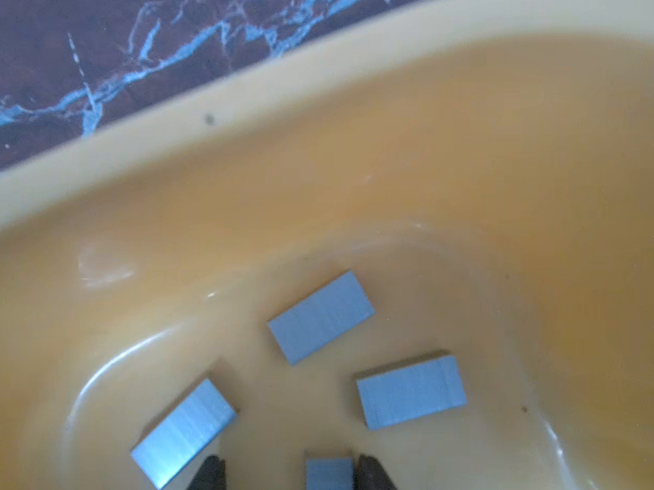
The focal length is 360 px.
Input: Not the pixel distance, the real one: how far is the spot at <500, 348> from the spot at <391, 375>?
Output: Approximately 32 millimetres.
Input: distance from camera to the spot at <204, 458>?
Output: Looks like 91 millimetres.
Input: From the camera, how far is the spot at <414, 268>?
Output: 102 millimetres from the camera.
